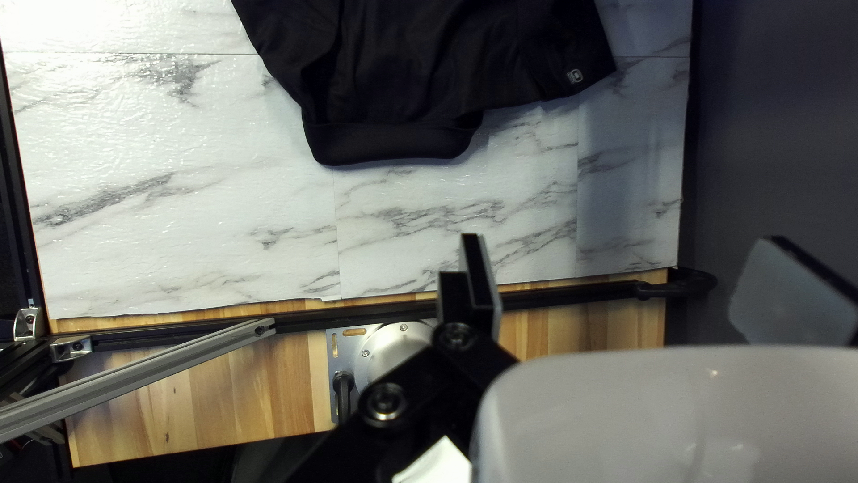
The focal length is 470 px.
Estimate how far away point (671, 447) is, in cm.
6.2
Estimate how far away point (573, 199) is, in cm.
60.2
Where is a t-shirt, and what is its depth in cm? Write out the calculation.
Location: (412, 80)
Edges: (279, 82), (594, 82)
Size in the image = 594 - 279 = 315 px
Actual size ~ 36.1 cm
Depth = focal length * actual size / size in the image = 470 * 36.1 / 315 = 53.9 cm
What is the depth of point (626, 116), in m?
0.60
